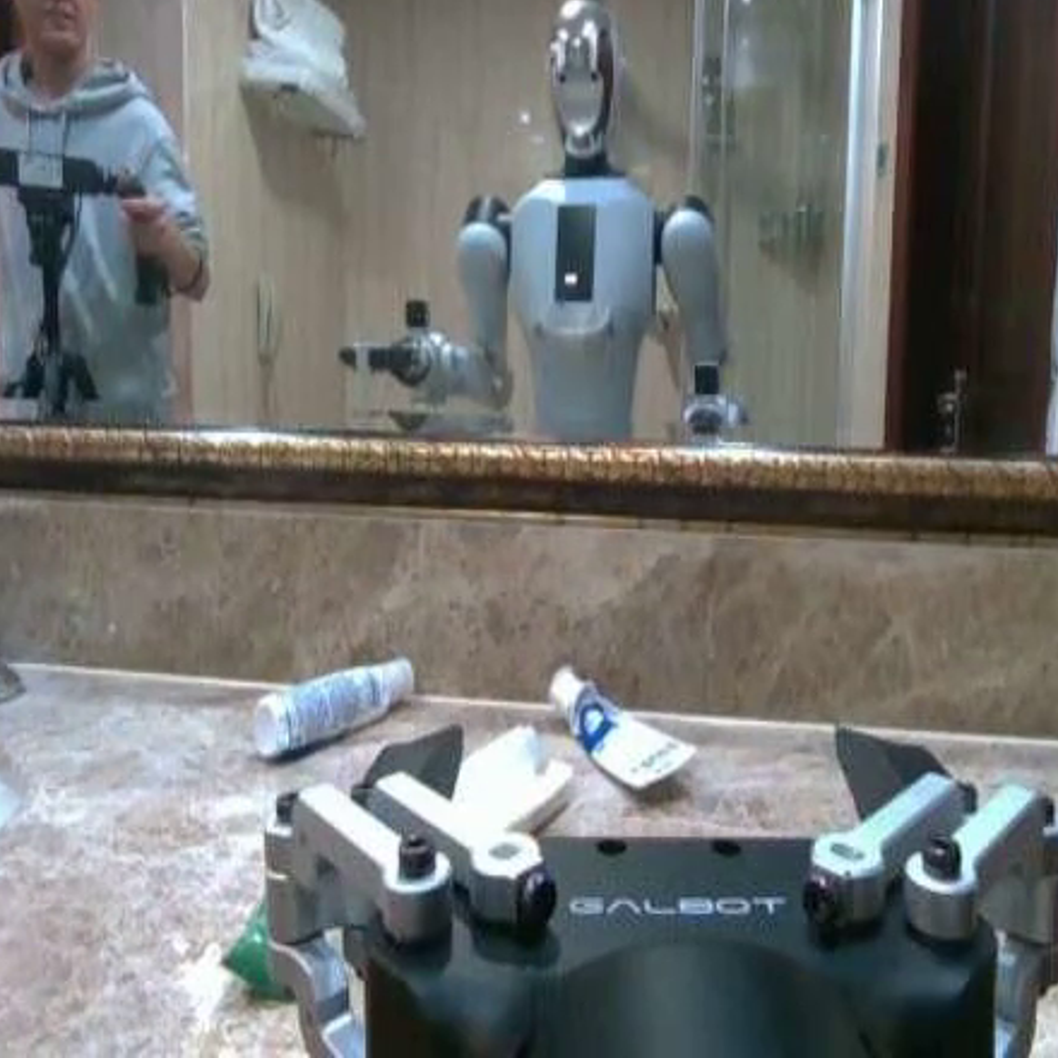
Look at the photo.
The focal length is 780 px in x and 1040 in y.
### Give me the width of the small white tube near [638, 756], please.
1.8 inches

